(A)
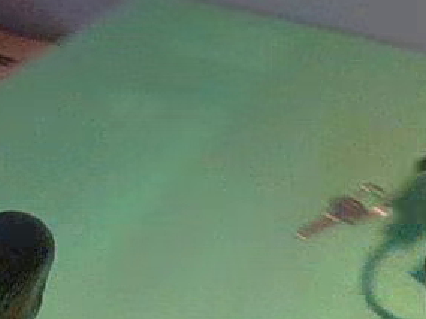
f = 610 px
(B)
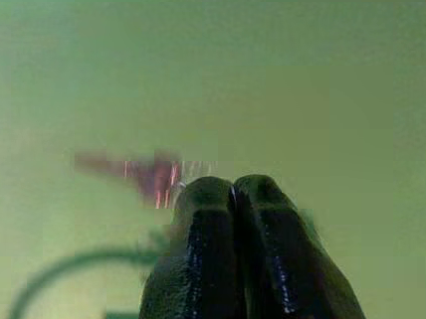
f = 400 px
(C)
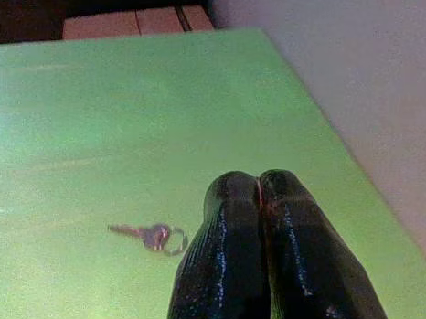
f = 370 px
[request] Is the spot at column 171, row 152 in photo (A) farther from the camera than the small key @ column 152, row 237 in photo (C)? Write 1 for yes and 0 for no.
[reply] 1
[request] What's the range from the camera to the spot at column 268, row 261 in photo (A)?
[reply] 0.383 meters.
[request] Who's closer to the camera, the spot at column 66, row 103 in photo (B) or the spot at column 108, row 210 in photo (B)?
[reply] The spot at column 108, row 210 in photo (B).
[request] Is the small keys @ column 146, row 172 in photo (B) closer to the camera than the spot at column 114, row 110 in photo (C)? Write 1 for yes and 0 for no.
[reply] 1
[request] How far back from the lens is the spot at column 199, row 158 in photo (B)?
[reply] 0.170 meters.
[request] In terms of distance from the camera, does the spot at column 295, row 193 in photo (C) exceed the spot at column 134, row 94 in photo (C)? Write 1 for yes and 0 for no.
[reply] 0
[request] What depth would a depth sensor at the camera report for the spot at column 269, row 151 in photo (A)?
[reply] 0.462 meters.
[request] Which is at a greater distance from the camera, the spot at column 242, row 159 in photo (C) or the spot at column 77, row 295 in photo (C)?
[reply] The spot at column 242, row 159 in photo (C).
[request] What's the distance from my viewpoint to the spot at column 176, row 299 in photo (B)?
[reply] 0.061 meters.
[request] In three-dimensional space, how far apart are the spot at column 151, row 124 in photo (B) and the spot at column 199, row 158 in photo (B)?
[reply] 0.028 meters.
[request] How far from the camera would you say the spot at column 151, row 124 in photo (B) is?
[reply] 0.179 meters.
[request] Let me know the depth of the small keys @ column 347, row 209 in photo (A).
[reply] 0.409 meters.
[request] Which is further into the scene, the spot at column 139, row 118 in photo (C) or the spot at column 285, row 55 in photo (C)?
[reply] The spot at column 285, row 55 in photo (C).
